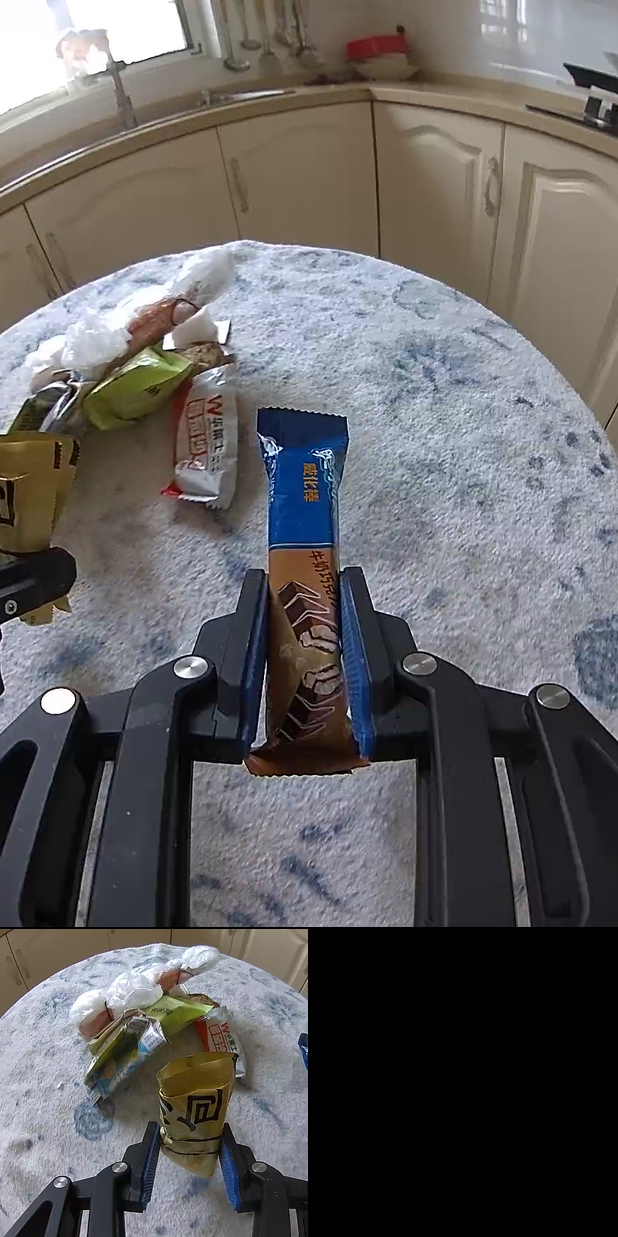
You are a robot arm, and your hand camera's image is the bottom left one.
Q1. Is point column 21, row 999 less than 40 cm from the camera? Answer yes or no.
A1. Yes.

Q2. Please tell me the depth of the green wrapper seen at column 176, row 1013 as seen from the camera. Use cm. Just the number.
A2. 17.5

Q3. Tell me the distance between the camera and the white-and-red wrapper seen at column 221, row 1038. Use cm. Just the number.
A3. 18.1

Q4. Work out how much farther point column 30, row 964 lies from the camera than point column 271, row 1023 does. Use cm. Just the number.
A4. 37.5

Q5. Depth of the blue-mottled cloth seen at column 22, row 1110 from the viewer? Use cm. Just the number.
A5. 17.5

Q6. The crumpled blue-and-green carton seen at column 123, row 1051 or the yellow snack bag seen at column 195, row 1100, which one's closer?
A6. yellow snack bag

